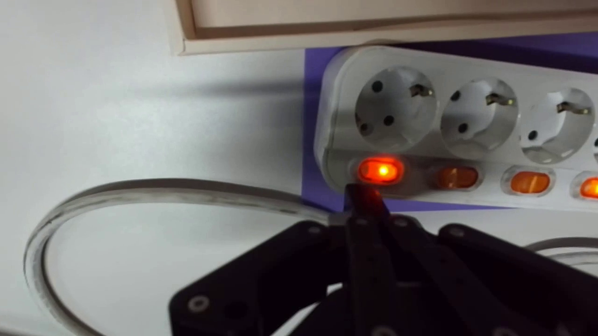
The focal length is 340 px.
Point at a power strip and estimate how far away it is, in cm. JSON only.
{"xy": [439, 112], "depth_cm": 16.4}
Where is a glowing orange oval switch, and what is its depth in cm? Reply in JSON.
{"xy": [530, 182], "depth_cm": 18.3}
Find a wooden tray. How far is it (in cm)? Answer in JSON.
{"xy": [215, 26], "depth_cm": 17.2}
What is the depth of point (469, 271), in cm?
9.3
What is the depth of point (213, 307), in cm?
8.4
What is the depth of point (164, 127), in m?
0.187
